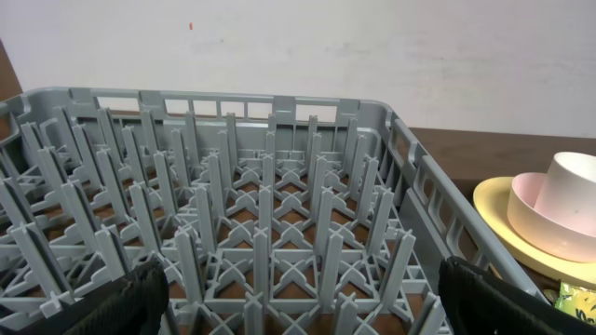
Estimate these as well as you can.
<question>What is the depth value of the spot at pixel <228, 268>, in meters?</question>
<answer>approximately 0.280 meters</answer>
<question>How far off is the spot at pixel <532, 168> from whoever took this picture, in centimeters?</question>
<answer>approximately 49.8 centimeters</answer>
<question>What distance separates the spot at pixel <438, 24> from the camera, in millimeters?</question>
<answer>approximately 521 millimeters</answer>
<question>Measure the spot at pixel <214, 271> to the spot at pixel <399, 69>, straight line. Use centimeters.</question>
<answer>approximately 47.6 centimeters</answer>
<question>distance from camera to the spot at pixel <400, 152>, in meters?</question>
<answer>approximately 0.398 meters</answer>
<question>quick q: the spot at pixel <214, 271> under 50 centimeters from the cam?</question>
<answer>yes</answer>
